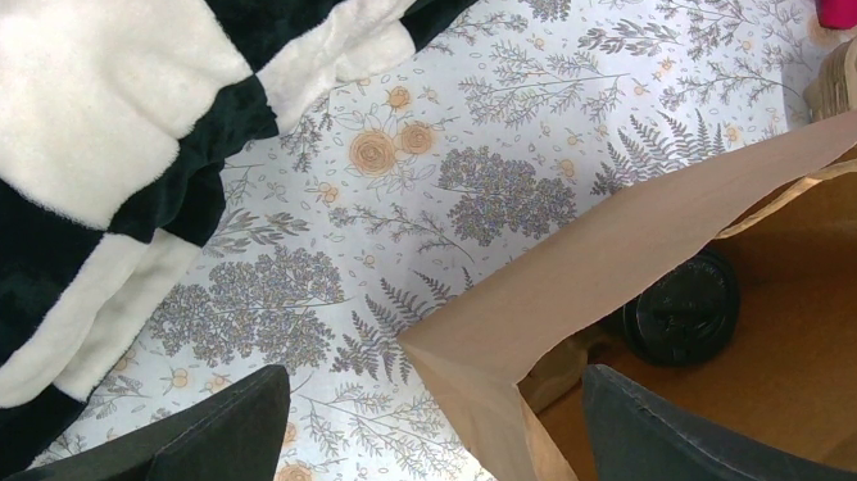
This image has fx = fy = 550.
To slide the black lid away from the centre of the photo, which side of it should you push on, right or left?
(A) left (B) right

A

Which way should the gripper drift, left or right, to bump into the black lid?
(A) left (B) right

B

